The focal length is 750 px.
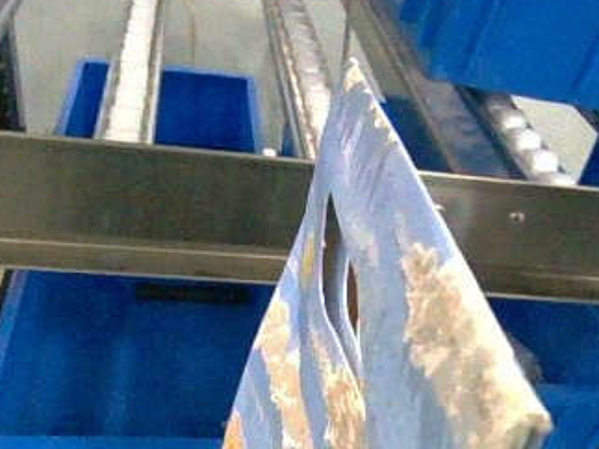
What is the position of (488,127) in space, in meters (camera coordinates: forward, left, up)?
(0.619, -0.153, 0.077)

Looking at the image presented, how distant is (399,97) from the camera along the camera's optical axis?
0.665 meters

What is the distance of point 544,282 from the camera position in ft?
1.830

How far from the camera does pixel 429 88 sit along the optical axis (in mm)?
633

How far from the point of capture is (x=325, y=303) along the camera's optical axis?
13.8 cm

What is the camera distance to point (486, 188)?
499 millimetres

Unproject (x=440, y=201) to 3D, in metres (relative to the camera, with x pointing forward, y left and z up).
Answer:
(0.498, -0.093, 0.014)

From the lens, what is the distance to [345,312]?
0.415 ft

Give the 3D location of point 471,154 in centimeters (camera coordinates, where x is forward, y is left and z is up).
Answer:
(56.3, -12.8, 5.0)

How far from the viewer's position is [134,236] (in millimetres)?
480

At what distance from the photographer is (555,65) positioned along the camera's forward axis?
0.626 meters

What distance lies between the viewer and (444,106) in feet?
2.005
